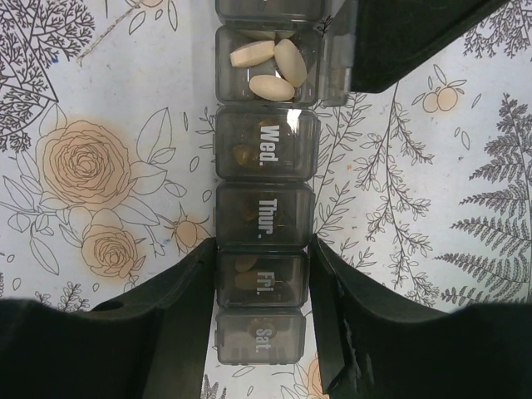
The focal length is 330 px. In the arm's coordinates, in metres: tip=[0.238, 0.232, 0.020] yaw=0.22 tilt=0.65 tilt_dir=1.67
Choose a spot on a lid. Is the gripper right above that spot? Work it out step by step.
Lid: at (264, 145)
Going straight down, the gripper lands at: (263, 245)
Gap right in the picture ~ 0.000 m
Gap up in the picture ~ 0.046 m
Picture right, in the arm's axes = (cos(yaw), sin(yaw)) = (cos(0.22), sin(0.22)) = (0.976, 0.218)
Picture up, in the arm's axes = (-sin(yaw), cos(yaw)) = (-0.218, 0.976)
Move = gap right * picture right + gap up * picture up = 0.000 * (0.976, 0.218) + 0.046 * (-0.218, 0.976) = (-0.010, 0.045) m
Target = tip + move = (0.238, 0.232) + (-0.010, 0.045) = (0.228, 0.277) m
Distance to move = sqrt((-0.010)**2 + 0.045**2) = 0.046 m
Lined up (within 0.02 m)? 0.046 >= 0.02, so no
